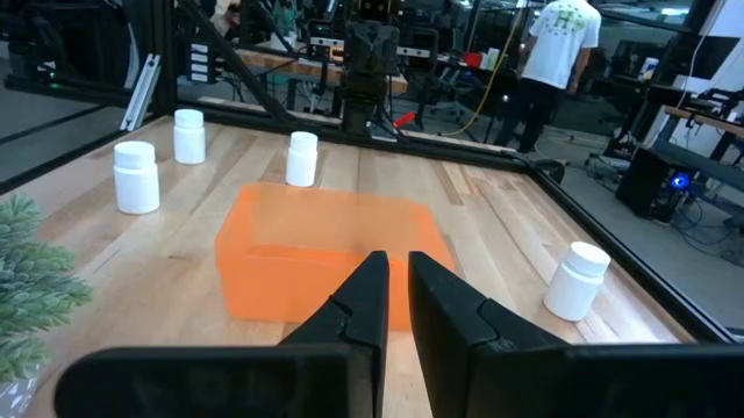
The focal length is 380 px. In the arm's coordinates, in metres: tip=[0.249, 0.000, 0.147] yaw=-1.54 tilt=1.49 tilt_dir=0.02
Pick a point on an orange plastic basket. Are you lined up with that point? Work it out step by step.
Orange plastic basket: at (298, 236)
Spot straight below the gripper: below the picture
Error right in the picture ≈ -0.067 m
Error up in the picture ≈ 0.256 m
Picture right, in the arm's axes = (cos(yaw), sin(yaw)) = (cos(-1.54), sin(-1.54)) = (0.031, -1.000)
Picture up, in the arm's axes = (-sin(yaw), cos(yaw)) = (1.000, 0.031)
Move = error right · picture right + error up · picture up = -0.067 · (0.031, -1.000) + 0.256 · (1.000, 0.031) = (0.254, 0.075) m
New position = tip + move = (0.249, 0.000) + (0.254, 0.075) = (0.503, 0.075) m
Length of the move = √(0.254² + 0.075²) = 0.265 m
Lined up (within 0.02 m)? 0.265 ≥ 0.02, so no
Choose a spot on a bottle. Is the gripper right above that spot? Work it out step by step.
Bottle: at (135, 167)
Spot straight below the gripper: below the picture
Error right in the picture ≈ -0.238 m
Error up in the picture ≈ 0.269 m
Picture right, in the arm's axes = (cos(yaw), sin(yaw)) = (cos(-1.54), sin(-1.54)) = (0.031, -1.000)
Picture up, in the arm's axes = (-sin(yaw), cos(yaw)) = (1.000, 0.031)
Move = error right · picture right + error up · picture up = -0.238 · (0.031, -1.000) + 0.269 · (1.000, 0.031) = (0.262, 0.246) m
New position = tip + move = (0.249, 0.000) + (0.262, 0.246) = (0.511, 0.246) m
Length of the move = √(0.262² + 0.246²) = 0.359 m
Lined up (within 0.02 m)? 0.359 ≥ 0.02, so no
